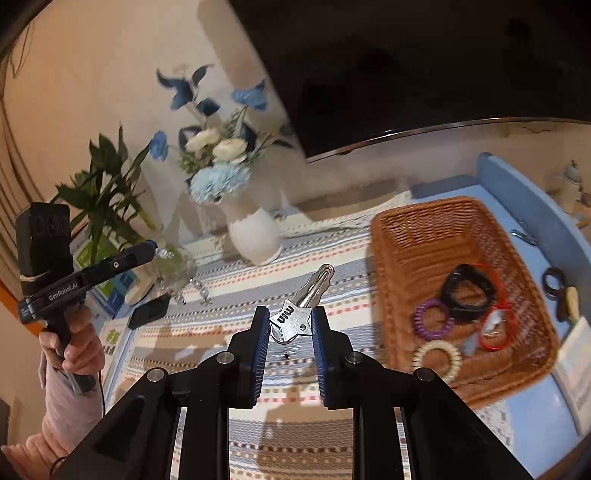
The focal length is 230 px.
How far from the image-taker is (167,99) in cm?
36.9

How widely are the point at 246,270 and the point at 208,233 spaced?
0.197m

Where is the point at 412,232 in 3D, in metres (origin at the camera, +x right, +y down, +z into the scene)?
(0.186, -0.014, 0.337)

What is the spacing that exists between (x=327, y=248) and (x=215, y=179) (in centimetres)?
23.7

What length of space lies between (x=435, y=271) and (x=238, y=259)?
415 mm

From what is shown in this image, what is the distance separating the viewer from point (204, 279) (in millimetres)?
528

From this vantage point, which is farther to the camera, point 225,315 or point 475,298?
point 225,315

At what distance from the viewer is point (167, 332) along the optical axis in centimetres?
43.0

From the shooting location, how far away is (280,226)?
522 mm

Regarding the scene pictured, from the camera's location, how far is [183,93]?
314 mm

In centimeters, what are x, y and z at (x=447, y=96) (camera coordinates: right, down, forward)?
(24.2, -23.3, 26.1)

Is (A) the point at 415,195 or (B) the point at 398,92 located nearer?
(B) the point at 398,92

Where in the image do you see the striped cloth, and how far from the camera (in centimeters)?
(229, 292), 45.4 centimeters

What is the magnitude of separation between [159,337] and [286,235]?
376 millimetres

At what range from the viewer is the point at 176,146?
1.341ft

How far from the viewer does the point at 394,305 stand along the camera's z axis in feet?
0.735

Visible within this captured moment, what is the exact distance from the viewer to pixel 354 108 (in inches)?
11.96

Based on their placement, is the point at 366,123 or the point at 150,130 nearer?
the point at 366,123
